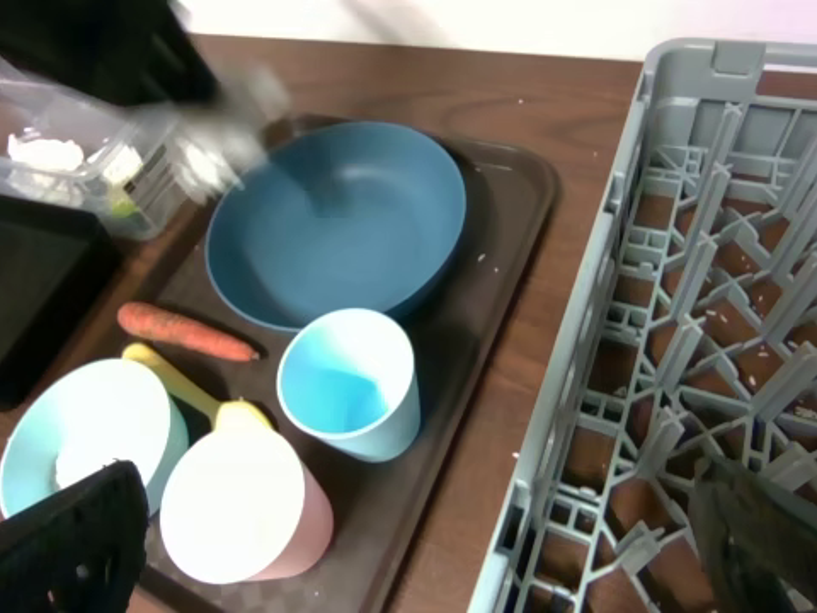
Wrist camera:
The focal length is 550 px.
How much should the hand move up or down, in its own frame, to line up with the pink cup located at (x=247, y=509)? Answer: 13.5cm down
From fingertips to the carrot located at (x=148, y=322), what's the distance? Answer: 39.0cm
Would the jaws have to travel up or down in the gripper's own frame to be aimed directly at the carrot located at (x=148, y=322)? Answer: down
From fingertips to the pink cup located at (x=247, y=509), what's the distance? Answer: 20.6cm
